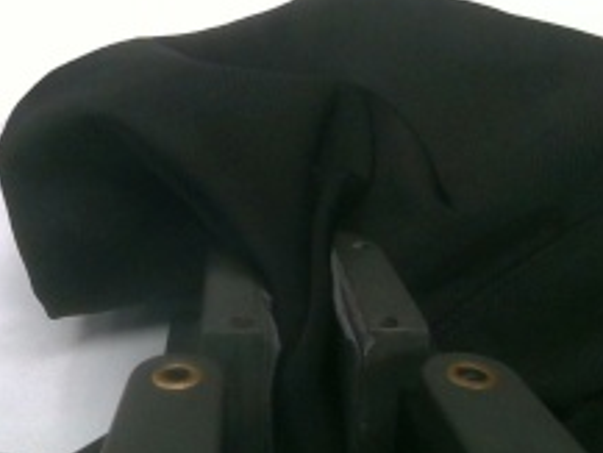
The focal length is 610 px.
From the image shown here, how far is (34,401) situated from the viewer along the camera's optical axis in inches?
4.40

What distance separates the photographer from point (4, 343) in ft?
0.382

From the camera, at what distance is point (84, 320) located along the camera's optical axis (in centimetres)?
10.7

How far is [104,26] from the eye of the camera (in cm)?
17.6

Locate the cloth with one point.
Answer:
(504, 134)

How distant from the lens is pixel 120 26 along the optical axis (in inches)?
6.97

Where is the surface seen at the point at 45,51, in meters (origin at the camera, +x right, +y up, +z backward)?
(-0.072, 0.050, -0.165)

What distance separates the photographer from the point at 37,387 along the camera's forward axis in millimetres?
113

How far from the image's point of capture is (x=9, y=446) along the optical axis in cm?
10.6

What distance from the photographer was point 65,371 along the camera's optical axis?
0.382 ft
